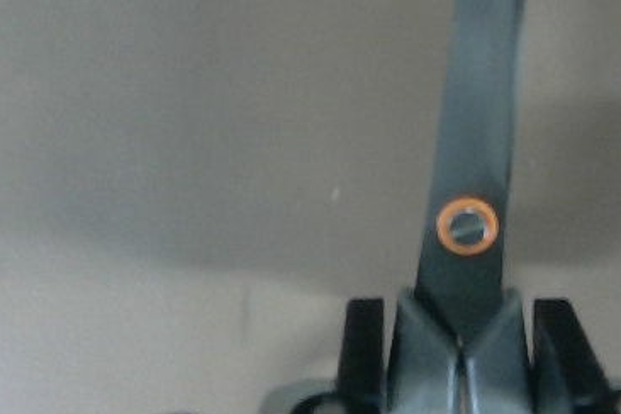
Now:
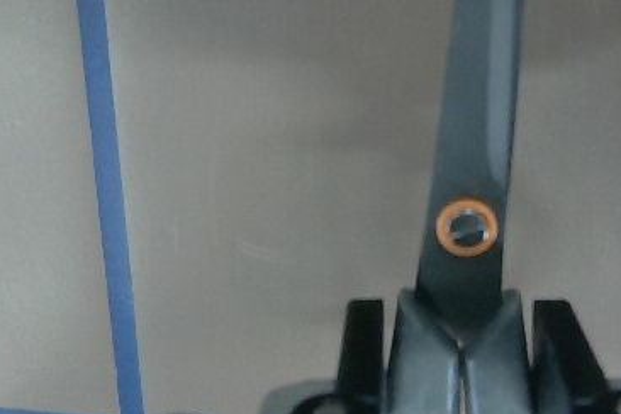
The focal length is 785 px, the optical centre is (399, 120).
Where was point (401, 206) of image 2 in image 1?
out of view
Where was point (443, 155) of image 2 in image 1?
moved
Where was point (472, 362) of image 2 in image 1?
moved
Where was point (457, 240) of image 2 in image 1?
moved
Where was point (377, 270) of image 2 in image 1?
out of view
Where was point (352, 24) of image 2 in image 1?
out of view
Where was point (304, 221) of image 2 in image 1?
out of view
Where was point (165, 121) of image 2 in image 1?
out of view
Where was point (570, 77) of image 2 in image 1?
out of view
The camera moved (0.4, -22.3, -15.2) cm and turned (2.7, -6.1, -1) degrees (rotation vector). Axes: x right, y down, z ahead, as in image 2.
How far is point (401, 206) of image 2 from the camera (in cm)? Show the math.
Match in image 1: out of view, so can't triangulate
Estimated depth ~ 27.3 cm
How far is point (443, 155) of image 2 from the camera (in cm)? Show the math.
Match in image 1: it moved, so can't triangulate
Estimated depth ~ 13.8 cm
